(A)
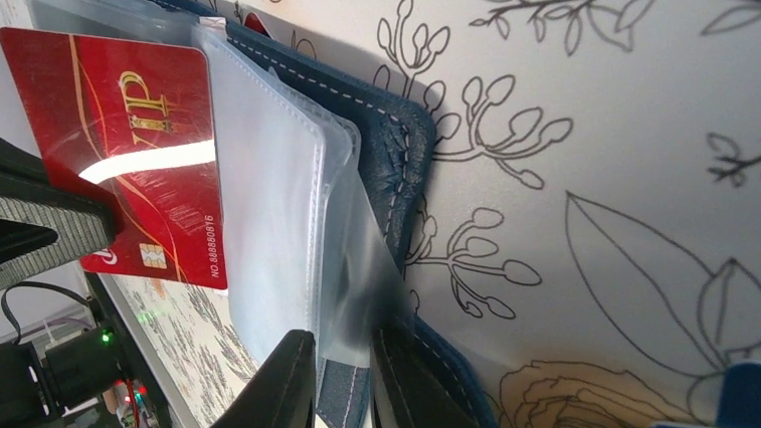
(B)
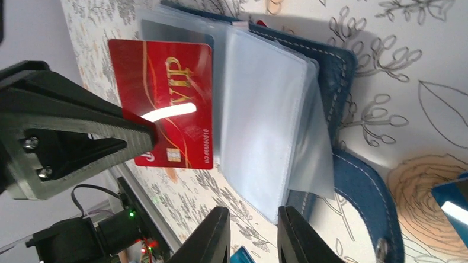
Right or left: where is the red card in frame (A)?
left
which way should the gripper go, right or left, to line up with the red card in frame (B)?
left
